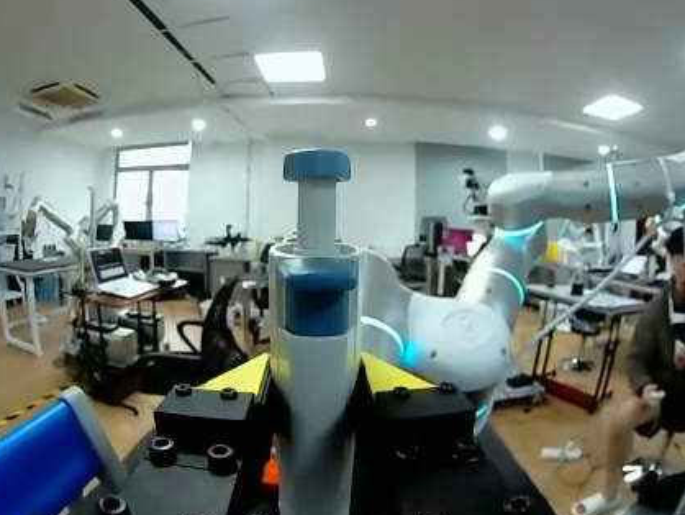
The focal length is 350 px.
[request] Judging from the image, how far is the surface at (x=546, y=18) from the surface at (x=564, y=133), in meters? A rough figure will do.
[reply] About 3.0 meters.
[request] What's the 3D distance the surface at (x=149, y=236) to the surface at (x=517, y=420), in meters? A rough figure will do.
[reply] About 5.6 meters.
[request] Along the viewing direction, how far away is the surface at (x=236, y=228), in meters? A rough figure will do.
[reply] About 5.3 meters.
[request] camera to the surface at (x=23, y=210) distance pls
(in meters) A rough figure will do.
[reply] About 3.2 meters.
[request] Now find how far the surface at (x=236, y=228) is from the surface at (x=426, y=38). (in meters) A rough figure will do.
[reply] About 4.0 meters.
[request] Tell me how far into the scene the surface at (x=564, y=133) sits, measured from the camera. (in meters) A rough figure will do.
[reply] About 4.1 meters.
